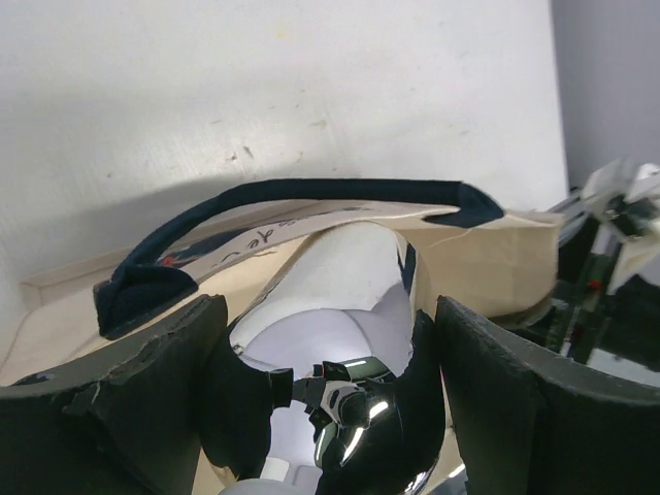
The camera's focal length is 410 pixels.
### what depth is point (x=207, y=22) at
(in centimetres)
It's 36 centimetres away.

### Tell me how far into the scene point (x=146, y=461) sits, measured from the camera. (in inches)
That's 3 inches.

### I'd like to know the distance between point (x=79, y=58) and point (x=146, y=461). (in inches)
roughly 14 inches

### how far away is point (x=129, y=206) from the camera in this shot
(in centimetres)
About 36 centimetres from the camera.

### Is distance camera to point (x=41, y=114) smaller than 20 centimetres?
no

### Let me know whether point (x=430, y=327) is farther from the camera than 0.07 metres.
yes

